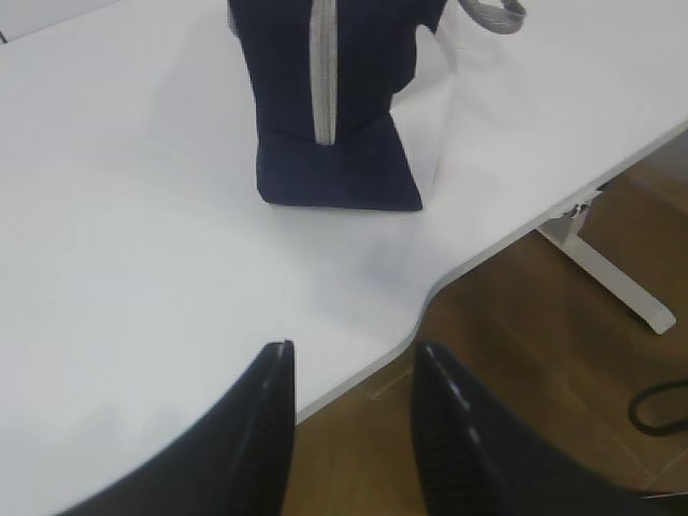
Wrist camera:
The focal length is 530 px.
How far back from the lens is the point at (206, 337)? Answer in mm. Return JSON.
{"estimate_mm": 379}

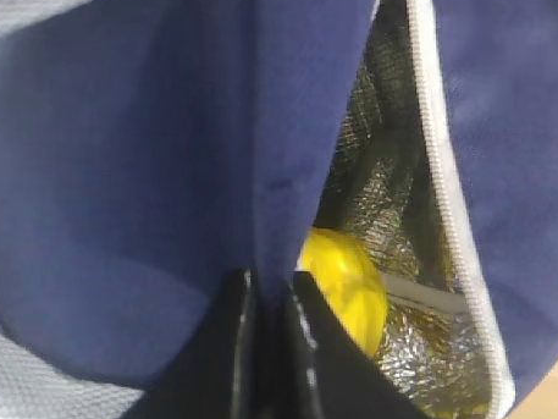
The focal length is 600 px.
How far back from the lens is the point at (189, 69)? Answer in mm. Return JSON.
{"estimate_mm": 122}

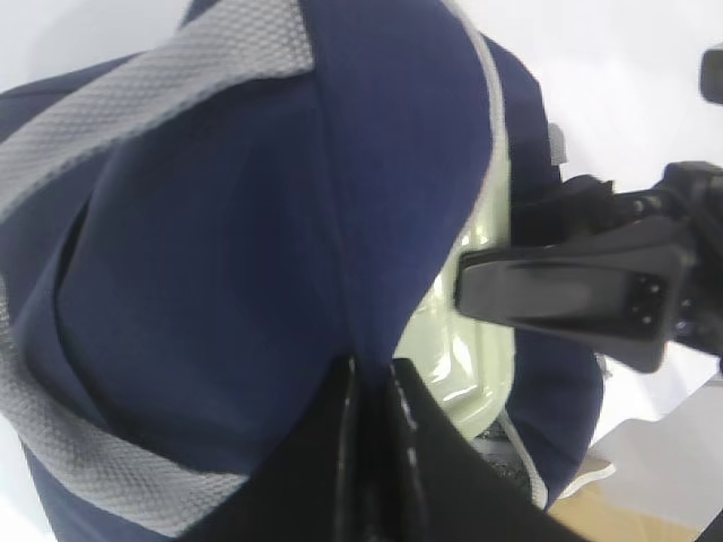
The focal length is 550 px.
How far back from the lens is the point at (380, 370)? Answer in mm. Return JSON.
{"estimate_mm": 111}

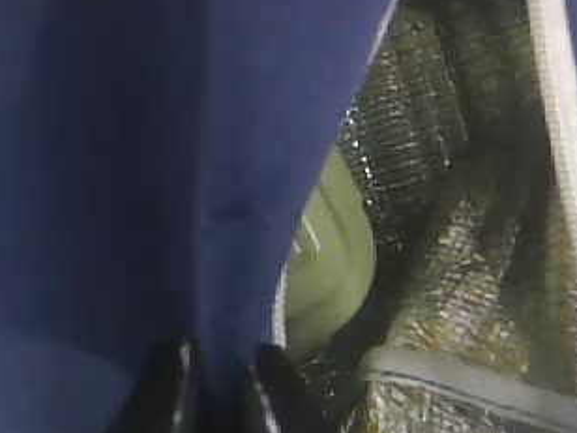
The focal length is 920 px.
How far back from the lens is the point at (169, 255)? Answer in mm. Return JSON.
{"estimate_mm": 115}

